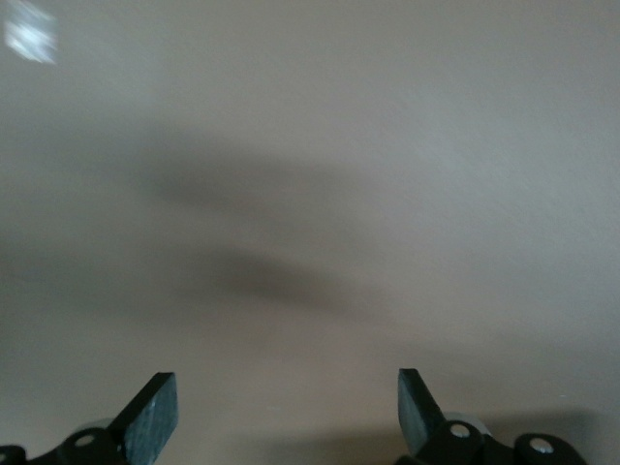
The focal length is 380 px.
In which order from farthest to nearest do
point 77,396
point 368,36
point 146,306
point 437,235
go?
point 77,396
point 146,306
point 437,235
point 368,36

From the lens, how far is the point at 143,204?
0.27 m

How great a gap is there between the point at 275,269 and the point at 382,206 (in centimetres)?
8.8

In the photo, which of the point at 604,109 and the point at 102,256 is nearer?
the point at 604,109

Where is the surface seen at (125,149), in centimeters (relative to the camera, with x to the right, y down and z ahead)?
(-13.1, -6.1, 26.0)

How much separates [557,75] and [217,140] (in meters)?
0.22

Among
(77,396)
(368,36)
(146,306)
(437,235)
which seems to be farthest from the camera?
(77,396)

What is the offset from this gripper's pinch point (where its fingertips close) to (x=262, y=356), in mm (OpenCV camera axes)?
(-29, 30, 123)

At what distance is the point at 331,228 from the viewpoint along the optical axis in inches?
10.37

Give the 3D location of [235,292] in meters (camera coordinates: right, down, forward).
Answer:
(-0.057, 0.041, 0.277)

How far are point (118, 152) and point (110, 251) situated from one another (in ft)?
0.24

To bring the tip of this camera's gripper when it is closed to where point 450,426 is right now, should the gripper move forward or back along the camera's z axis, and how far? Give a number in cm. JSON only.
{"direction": "back", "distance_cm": 5.9}

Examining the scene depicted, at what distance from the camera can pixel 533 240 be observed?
25.7 centimetres

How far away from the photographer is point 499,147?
0.25m

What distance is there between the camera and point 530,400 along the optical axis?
28.1cm

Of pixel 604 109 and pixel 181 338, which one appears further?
pixel 181 338

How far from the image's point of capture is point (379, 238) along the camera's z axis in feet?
0.86

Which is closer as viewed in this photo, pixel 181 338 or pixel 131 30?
pixel 131 30

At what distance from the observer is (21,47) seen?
0.822ft

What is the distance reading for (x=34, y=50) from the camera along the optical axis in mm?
250

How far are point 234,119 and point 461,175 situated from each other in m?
0.16

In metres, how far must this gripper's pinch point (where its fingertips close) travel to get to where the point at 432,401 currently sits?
0.07

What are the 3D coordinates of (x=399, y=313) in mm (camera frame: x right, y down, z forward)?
(63, 56, 273)

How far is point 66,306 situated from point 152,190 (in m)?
0.12

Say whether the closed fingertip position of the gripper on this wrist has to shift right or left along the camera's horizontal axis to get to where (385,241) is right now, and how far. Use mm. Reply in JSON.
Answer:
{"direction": "right", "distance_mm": 61}

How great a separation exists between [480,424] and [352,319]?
0.13m

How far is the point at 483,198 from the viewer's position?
25.3 cm
